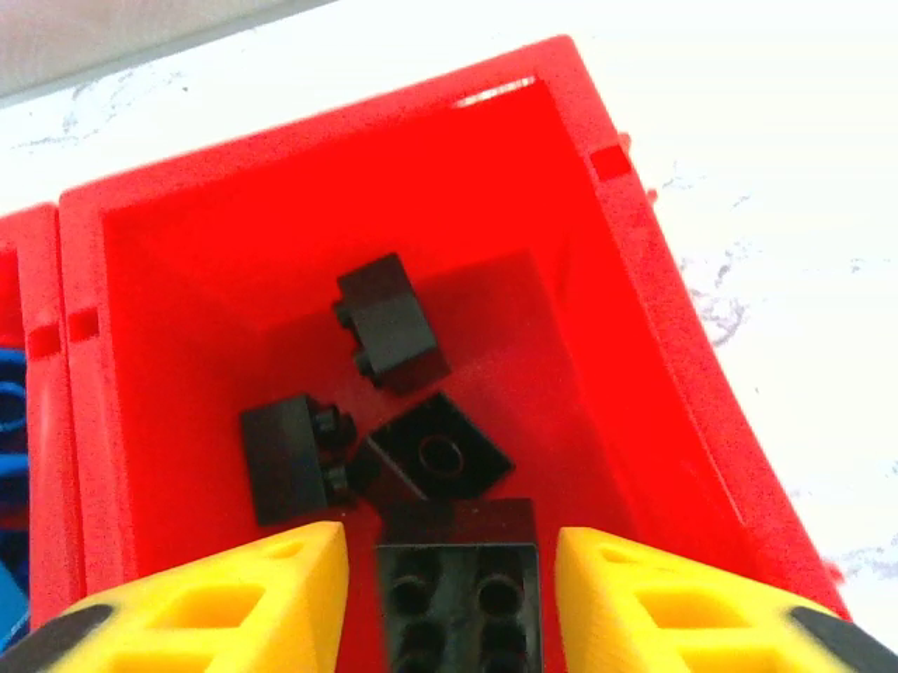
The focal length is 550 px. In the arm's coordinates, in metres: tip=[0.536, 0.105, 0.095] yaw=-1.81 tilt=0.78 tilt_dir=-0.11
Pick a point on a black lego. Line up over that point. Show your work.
Black lego: pixel (459, 590)
Spot straight below the gripper: (452, 554)
Gap right in the image ~ 0.002 m
Gap up in the image ~ -0.006 m
Image right, in the arm's axes = (cos(yaw), sin(yaw)) = (cos(-1.81), sin(-1.81)) = (-0.237, -0.972)
Image up, in the arm's axes = (-sin(yaw), cos(yaw)) = (0.972, -0.237)
Move = gap right * image right + gap up * image up = 0.002 * (-0.237, -0.972) + (-0.006) * (0.972, -0.237) = (-0.006, -0.001) m
Goal = tip + move = (0.536, 0.105) + (-0.006, -0.001) = (0.530, 0.104) m
Distance to move = sqrt((-0.006)**2 + (-0.001)**2) = 0.006 m
Lined up already (within 0.02 m)? 0.006 < 0.02, so yes
